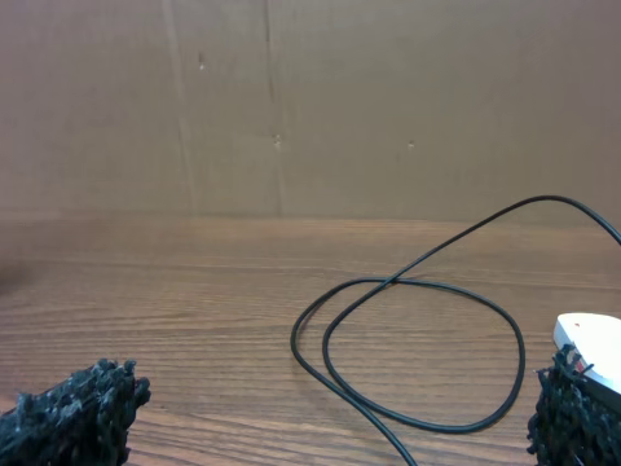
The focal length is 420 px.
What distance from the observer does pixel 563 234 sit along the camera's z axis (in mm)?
552

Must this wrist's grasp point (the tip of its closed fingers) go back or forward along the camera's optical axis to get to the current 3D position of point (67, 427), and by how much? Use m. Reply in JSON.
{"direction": "back", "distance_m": 0.020}

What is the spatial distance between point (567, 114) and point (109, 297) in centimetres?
60.4

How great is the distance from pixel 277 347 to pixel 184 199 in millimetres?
378

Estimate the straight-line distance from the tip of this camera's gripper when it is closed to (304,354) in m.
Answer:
0.292

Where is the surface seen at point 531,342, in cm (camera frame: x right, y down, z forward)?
(20.1, 9.9, 36.8)

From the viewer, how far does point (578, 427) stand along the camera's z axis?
7.7 cm

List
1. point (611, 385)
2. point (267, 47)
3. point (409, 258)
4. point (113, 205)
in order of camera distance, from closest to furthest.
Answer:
point (611, 385), point (409, 258), point (267, 47), point (113, 205)

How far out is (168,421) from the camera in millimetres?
321

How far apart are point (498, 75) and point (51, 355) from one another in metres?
0.585

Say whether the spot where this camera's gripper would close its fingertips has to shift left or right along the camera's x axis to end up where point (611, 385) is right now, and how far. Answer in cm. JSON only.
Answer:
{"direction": "right", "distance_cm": 19.3}

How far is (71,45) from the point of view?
62.0 centimetres

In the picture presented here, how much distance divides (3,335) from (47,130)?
0.380m

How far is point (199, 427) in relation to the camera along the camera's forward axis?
314 mm

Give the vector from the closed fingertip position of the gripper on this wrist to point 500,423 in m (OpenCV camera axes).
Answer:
(0.131, 0.104, 0.200)

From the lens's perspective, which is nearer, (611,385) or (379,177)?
(611,385)

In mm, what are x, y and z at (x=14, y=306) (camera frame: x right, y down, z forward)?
(-320, 79, 477)

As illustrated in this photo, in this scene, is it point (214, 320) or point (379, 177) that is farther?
point (379, 177)

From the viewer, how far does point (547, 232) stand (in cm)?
56.2

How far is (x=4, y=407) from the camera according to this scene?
0.347 meters

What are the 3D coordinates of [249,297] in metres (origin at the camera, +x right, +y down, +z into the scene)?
(-0.066, 0.070, 0.465)

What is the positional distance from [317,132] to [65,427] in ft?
1.830

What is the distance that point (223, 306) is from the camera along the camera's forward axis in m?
0.453

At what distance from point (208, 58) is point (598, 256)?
1.879 ft

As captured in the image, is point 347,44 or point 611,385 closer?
point 611,385

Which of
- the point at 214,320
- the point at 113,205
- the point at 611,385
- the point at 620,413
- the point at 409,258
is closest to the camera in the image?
the point at 620,413

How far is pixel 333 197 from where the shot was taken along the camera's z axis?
0.636 meters
